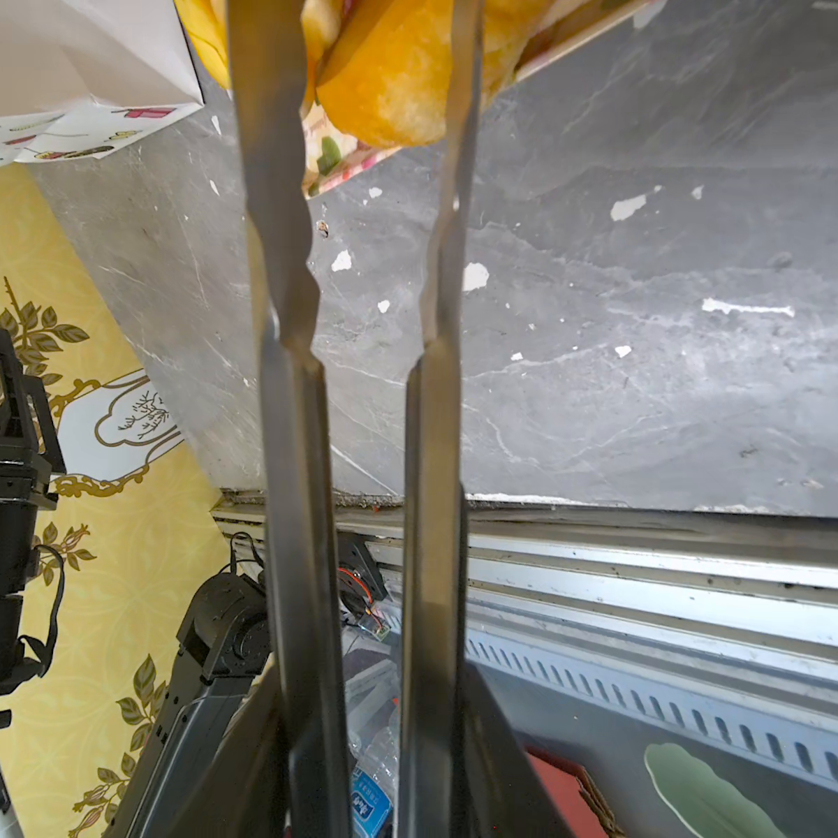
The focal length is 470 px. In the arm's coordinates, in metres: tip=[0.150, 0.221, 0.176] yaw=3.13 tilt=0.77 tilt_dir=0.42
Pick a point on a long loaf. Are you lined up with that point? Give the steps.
Long loaf: pixel (390, 80)
Spot straight below the gripper: (650, 321)
Gap right in the image ~ -0.089 m
Gap up in the image ~ 0.073 m
Image right, in the arm's axes = (cos(yaw), sin(yaw)) = (cos(3.13), sin(3.13)) = (-1.000, 0.012)
Image up, in the arm's axes = (-sin(yaw), cos(yaw)) = (-0.012, -1.000)
Move = gap right * image right + gap up * image up = -0.089 * (-1.000, 0.012) + 0.073 * (-0.012, -1.000) = (0.088, -0.074) m
New position = tip + move = (0.150, 0.221) + (0.088, -0.074) = (0.238, 0.147) m
Length of the move = sqrt(0.088**2 + (-0.074)**2) = 0.115 m
Lined up (within 0.02 m)? 0.115 >= 0.02, so no
